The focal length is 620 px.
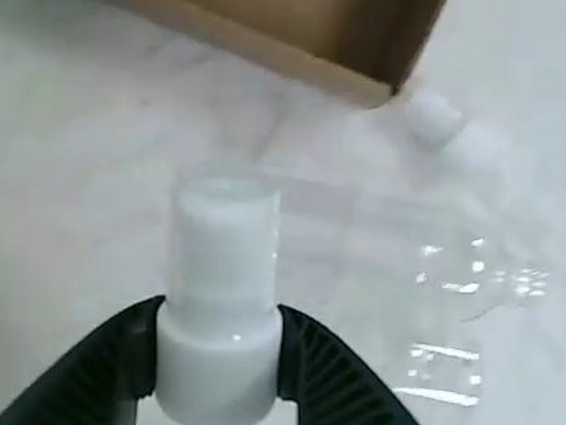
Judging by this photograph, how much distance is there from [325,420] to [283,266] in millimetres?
167

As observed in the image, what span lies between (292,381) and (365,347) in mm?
149

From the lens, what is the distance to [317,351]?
0.400 ft

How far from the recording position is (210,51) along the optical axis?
262 mm

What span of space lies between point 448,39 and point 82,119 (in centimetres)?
15.5

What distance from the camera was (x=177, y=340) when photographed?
0.121 metres

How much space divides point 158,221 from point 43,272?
5.6 centimetres

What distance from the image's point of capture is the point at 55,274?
0.871ft

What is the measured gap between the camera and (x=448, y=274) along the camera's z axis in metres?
0.269

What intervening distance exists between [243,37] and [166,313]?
0.417 ft

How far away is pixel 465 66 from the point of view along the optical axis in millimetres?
263

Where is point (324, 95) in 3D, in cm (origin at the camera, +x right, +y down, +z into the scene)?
(1.7, -4.9, 26.3)

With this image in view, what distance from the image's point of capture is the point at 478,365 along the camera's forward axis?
27.1 centimetres

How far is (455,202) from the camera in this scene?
0.267 m

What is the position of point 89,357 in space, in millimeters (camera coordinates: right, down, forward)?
(-36, 27, 111)

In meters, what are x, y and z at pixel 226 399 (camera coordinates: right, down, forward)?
(-0.011, 0.038, 0.123)

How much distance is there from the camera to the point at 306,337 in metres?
0.127
